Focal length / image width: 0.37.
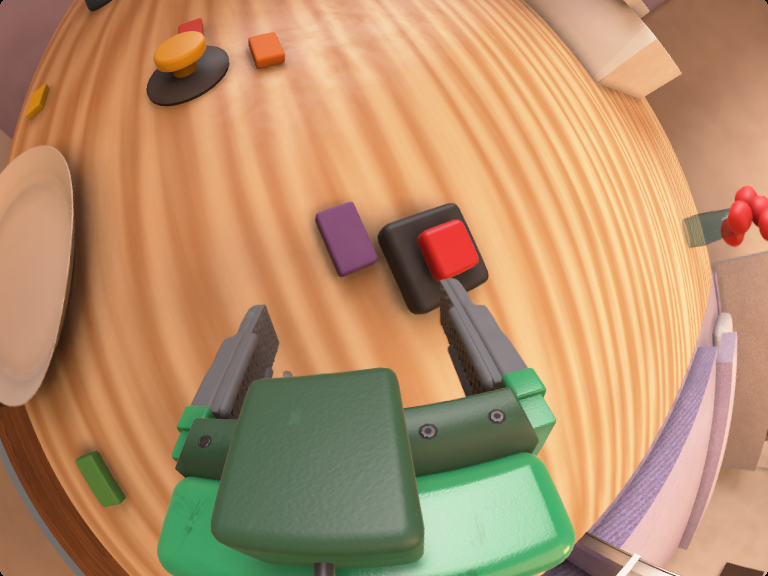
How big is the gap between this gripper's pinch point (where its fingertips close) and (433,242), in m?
0.078

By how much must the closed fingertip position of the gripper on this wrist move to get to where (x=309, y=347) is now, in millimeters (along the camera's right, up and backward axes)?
(-39, -30, -50)

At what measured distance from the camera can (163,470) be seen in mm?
156

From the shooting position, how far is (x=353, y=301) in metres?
0.220

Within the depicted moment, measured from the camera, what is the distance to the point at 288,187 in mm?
216

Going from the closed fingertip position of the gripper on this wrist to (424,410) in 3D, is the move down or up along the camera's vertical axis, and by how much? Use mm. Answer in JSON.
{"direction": "down", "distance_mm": 17}

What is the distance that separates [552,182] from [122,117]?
508 millimetres

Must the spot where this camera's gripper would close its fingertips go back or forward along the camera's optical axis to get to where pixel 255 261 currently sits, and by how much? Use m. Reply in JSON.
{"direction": "forward", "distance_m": 0.046}

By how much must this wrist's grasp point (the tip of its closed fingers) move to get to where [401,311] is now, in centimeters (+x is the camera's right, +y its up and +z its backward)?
(3.0, -0.5, -7.3)

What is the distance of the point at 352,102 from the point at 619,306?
0.441 m

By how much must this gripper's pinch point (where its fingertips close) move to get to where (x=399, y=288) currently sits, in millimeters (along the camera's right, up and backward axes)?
(28, 14, -67)

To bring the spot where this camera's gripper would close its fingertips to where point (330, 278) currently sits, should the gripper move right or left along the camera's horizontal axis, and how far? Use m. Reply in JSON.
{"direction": "left", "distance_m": 0.025}

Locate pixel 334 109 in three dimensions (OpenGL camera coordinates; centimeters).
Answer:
(-4.7, 17.1, -23.6)

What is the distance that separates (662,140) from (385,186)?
44.83 inches

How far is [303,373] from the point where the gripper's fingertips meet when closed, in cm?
8.1

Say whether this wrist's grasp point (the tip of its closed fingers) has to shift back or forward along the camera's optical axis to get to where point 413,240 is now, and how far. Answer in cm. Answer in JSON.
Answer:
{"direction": "forward", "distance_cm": 5.3}

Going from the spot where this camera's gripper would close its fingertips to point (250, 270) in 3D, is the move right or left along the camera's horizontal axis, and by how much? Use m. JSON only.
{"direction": "left", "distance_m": 0.084}

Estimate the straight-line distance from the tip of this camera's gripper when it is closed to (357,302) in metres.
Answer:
0.065

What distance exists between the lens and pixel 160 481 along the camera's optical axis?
0.501 ft

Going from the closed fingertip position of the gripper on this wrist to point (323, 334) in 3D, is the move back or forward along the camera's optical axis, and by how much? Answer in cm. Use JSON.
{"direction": "forward", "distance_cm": 5.4}
